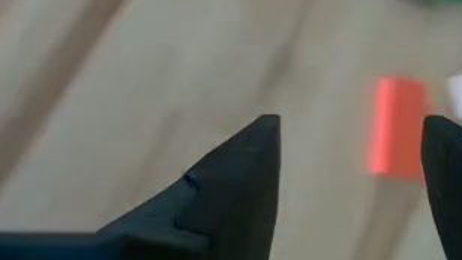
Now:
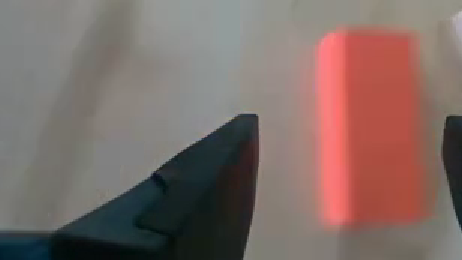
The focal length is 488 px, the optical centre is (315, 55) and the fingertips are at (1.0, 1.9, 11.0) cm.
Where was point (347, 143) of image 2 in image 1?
[387, 133]
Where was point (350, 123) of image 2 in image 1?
[390, 124]
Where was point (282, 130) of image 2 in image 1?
[352, 124]
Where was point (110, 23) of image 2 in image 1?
[280, 61]
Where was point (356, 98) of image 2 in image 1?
[395, 112]
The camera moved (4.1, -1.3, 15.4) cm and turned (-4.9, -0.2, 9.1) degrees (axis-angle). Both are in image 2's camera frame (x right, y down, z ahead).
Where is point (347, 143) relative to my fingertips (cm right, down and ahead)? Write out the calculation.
Same point in image 1: (387, 133)
Lens distortion: small
Corrected for the turn = (387, 133) rotated by (4.9, 0.2, -9.1) degrees = (396, 79)
Shift in y = 79 - 143 = -64 px
Pixels from centre = 79 - 55 = 24 px
Depth = (focal length · move down - pixels from centre · move ahead) / shift = (488 · (-1.3) - 24 · 15.4) / (-64) = (-634.4 - 369.6) / (-64) = -1004 / (-64) = 15.7 cm
Right of the camera = (x - centre x) · depth / focal length = (347 - 315) · 15.7 / 488 = 1.0 cm
Down from the camera = (y - centre y) · depth / focal length = (143 - 55) · 15.7 / 488 = 2.8 cm
From the fingertips = (right, down, depth) - fingertips = (1.0, 2.8, 15.7) - (1.0, 1.9, 11.0) = (0.0, 0.9, 4.7) cm
Is that point where the fingertips would close? no
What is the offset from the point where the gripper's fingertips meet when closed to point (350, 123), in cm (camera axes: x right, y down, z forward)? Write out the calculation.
Same point in image 1: (390, 124)
Lens distortion: small
Corrected for the turn = (390, 124) rotated by (4.9, 0.2, -9.1) degrees = (398, 69)
Shift in y = 69 - 123 = -54 px
Pixels from centre = 69 - 55 = 14 px
Depth = (focal length · move down - pixels from centre · move ahead) / shift = (488 · (-1.3) - 14 · 15.4) / (-54) = (-634.4 - 215.6) / (-54) = -850 / (-54) = 15.7 cm
Right of the camera = (x - centre x) · depth / focal length = (350 - 315) · 15.7 / 488 = 1.1 cm
Down from the camera = (y - centre y) · depth / focal length = (123 - 55) · 15.7 / 488 = 2.2 cm
From the fingertips = (right, down, depth) - fingertips = (1.1, 2.2, 15.7) - (1.0, 1.9, 11.0) = (0.1, 0.3, 4.7) cm
Is that point where the fingertips would close? no
